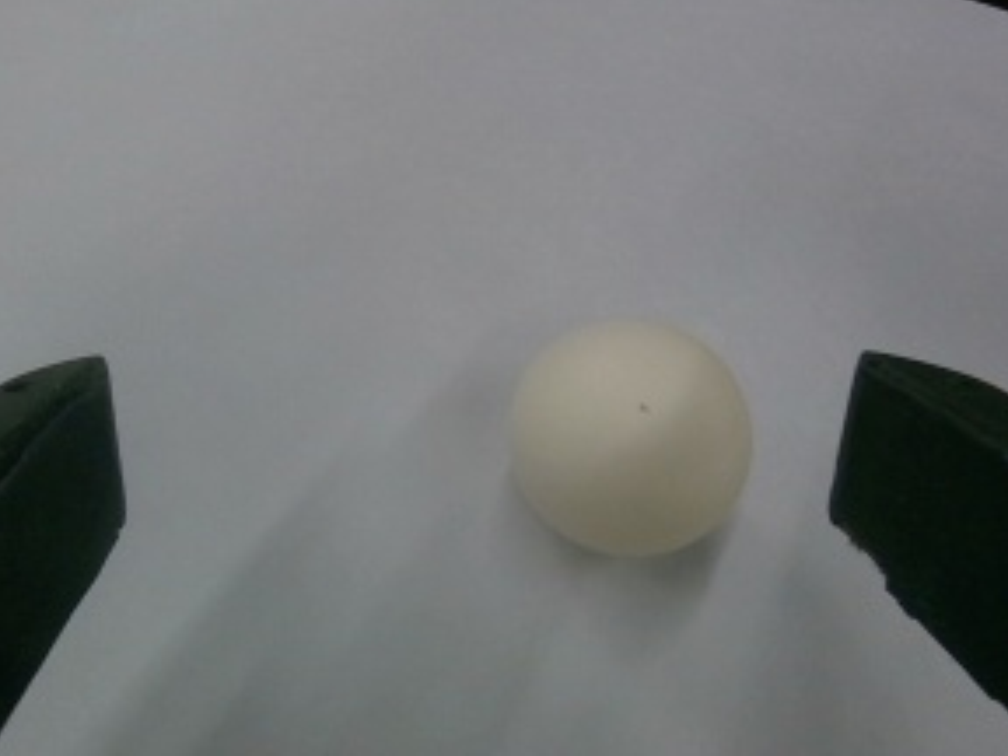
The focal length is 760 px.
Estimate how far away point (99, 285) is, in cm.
16.9
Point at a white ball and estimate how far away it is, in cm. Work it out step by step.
Position in the image: (628, 400)
Edges: (512, 439), (750, 439)
Size in pixels = 750 - 512 = 238 px
True size ~ 3.7 cm
Distance from the camera = focal length * true size / size in pixels = 760 * 3.7 / 238 = 11.8 cm
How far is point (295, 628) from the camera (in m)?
0.126
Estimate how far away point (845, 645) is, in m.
0.131
